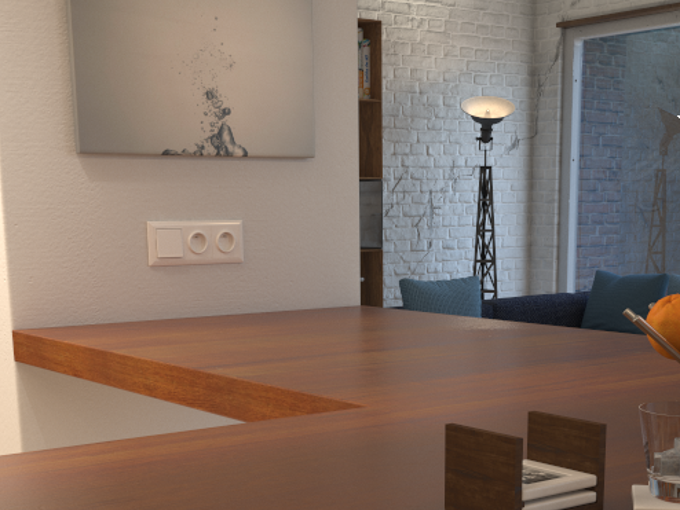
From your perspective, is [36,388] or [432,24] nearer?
[36,388]

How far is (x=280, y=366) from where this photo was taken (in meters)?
2.12

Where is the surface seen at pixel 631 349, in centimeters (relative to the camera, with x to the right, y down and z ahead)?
(56, 18, 230)

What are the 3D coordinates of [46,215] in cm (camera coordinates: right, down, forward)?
(-67, -8, 285)

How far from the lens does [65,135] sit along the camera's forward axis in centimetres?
288

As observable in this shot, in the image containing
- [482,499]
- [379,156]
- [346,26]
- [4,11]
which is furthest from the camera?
[379,156]

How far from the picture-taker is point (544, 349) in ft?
7.61

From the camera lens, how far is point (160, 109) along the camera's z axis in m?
2.99

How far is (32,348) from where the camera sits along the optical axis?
8.88 feet

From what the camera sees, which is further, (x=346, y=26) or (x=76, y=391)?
(x=346, y=26)

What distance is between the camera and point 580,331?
264 centimetres

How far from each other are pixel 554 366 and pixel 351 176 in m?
1.37

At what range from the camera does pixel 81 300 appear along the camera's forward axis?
2903 millimetres

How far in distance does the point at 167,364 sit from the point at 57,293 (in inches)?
30.4

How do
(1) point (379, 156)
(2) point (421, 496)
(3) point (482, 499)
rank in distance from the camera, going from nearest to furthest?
(3) point (482, 499), (2) point (421, 496), (1) point (379, 156)

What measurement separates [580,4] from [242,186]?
17.4 ft

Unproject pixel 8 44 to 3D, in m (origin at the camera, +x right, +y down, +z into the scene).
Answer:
(-0.73, -0.45, 2.80)

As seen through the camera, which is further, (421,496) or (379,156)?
(379,156)

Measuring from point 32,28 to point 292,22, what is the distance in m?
0.68

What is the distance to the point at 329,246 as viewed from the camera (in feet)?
10.9

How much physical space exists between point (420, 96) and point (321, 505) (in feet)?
22.2

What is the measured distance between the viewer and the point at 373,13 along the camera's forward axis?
7.54m

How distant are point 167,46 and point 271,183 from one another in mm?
433
